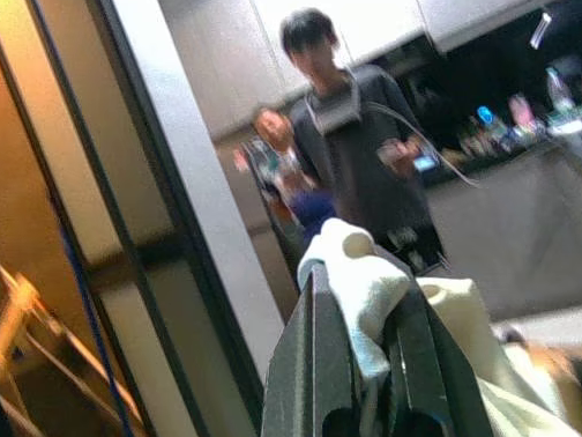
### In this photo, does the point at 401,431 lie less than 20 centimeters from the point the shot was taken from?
Yes

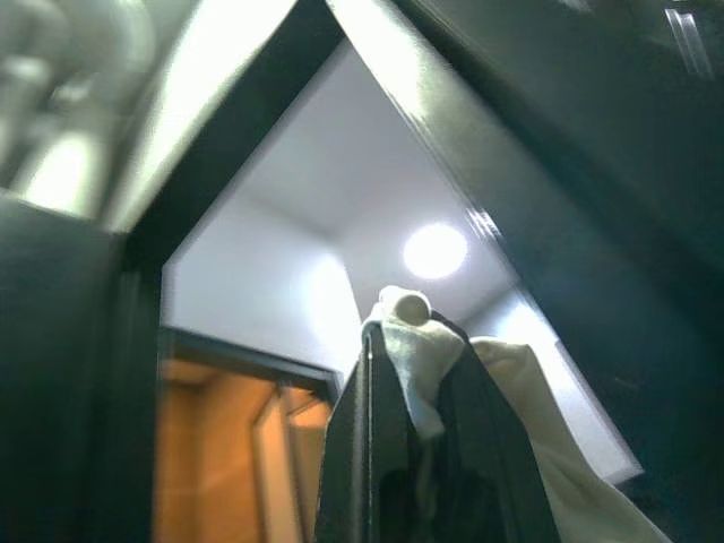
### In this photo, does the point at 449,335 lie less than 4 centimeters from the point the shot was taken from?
No

